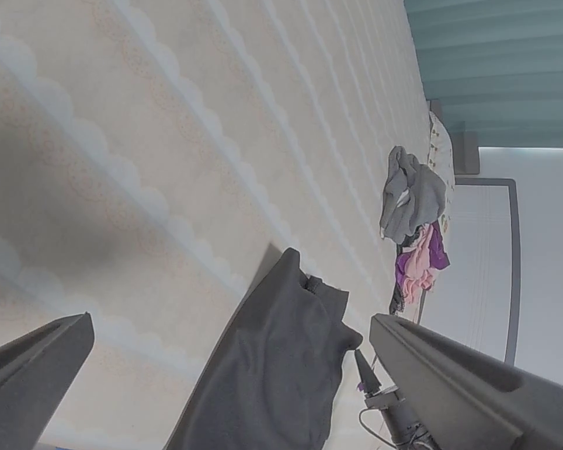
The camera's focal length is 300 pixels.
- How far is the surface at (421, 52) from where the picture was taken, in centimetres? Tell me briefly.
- Approximately 144.8 cm.
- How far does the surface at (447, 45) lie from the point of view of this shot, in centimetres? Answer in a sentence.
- I'd say 134.3 cm.
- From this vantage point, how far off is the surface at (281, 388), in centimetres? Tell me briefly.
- About 33.3 cm.
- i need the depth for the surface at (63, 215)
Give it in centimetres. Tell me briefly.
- Roughly 13.3 cm.
